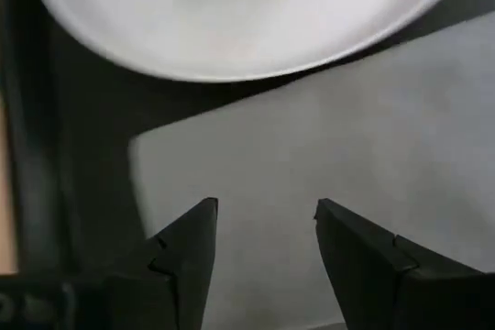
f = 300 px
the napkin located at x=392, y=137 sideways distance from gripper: Right: 57 mm.
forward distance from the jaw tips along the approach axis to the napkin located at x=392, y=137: 35 mm.
